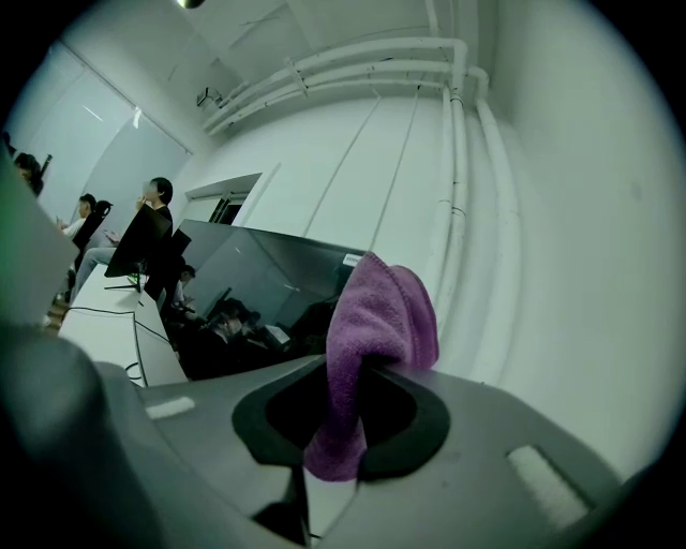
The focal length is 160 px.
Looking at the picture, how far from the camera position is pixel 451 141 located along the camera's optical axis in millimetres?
517

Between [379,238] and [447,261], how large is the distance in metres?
0.25

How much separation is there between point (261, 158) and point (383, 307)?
1587mm

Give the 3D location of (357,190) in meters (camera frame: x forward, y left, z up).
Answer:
(0.680, -0.072, 0.376)

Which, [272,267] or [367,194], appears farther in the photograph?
[367,194]

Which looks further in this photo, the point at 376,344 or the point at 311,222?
the point at 311,222

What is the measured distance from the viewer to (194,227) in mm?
301

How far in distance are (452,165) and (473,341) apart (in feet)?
2.04

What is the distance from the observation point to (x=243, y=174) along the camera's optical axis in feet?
3.62

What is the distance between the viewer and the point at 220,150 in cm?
183.7

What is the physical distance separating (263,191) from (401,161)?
827 millimetres

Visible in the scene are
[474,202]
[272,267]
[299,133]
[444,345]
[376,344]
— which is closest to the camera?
[376,344]

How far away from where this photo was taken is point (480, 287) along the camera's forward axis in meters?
0.42

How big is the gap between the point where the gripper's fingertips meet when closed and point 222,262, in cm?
19.3

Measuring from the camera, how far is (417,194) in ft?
1.90

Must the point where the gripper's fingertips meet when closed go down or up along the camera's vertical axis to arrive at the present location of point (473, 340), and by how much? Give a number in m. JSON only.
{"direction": "down", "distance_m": 0.142}

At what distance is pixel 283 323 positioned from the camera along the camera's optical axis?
0.454 ft

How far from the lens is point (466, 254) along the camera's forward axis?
1.518 feet

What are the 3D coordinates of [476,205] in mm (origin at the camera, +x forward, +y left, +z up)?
(490, -516, 264)

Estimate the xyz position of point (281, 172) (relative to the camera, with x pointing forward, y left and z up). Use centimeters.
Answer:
(92.5, 39.0, 66.6)

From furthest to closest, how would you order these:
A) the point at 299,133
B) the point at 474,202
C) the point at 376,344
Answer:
the point at 299,133
the point at 474,202
the point at 376,344

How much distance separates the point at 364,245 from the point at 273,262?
18.25 inches

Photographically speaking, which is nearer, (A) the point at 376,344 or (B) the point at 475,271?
(A) the point at 376,344

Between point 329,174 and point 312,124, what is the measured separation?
0.77m

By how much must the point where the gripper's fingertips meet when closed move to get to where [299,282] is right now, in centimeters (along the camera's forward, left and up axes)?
(4.1, 3.1, 4.6)

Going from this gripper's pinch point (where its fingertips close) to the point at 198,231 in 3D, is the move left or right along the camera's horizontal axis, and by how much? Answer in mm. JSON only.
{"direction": "left", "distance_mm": 301}

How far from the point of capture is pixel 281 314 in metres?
0.14
